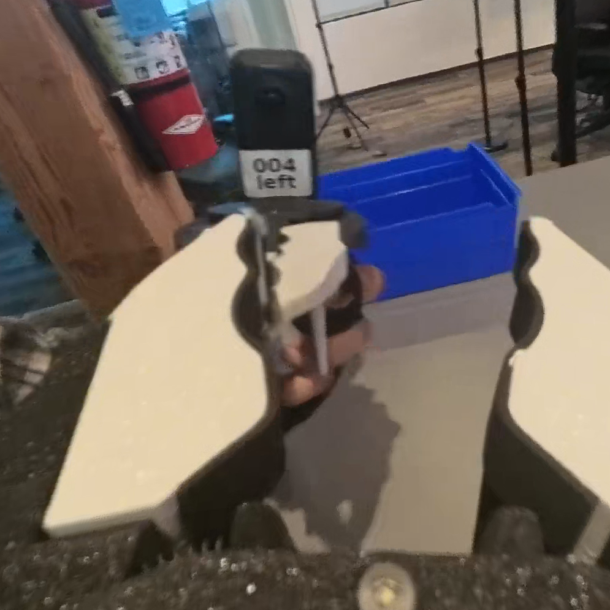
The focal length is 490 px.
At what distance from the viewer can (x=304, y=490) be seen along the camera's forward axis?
416 mm

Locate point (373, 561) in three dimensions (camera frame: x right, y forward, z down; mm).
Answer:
(8, 55, 27)

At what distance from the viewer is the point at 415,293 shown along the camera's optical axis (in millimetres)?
580

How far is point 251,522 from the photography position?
0.063 m

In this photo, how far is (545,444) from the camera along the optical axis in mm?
66

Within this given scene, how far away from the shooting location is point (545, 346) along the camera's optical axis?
80 millimetres

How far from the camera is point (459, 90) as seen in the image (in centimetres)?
415.5

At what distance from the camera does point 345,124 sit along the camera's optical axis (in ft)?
13.504

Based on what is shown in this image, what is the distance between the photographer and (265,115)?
26.5cm

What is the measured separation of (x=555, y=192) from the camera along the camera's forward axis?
676 mm
